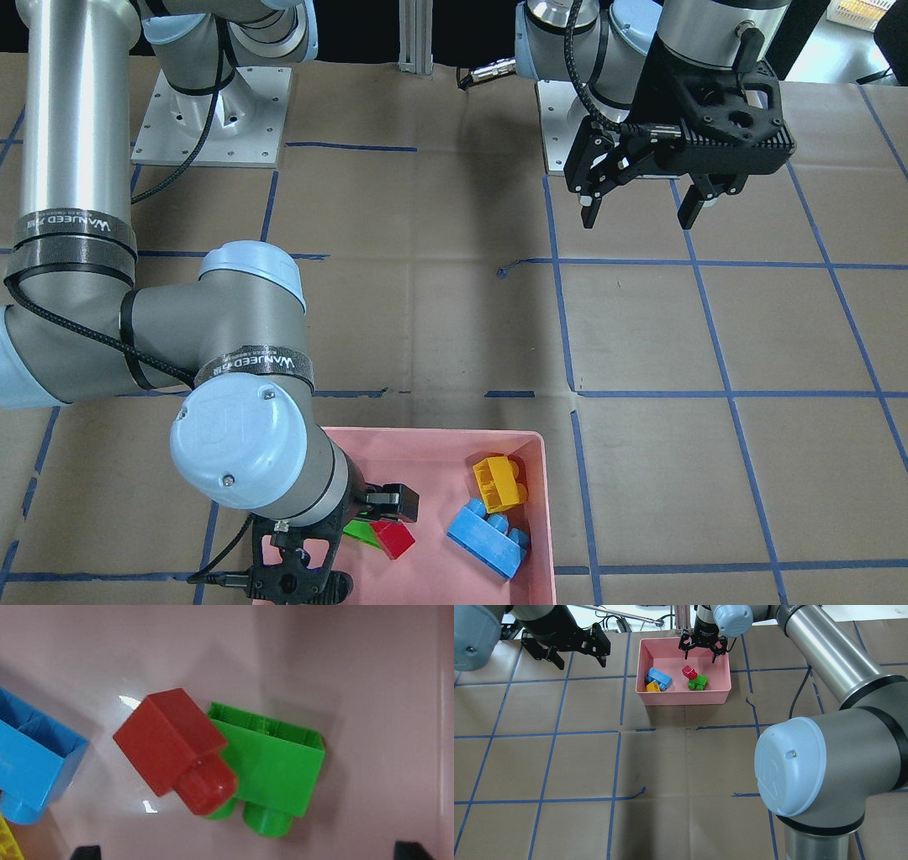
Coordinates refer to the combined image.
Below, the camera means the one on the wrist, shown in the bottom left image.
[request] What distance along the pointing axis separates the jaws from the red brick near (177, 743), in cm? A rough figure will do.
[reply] 4 cm
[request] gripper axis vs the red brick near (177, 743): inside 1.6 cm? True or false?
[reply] false
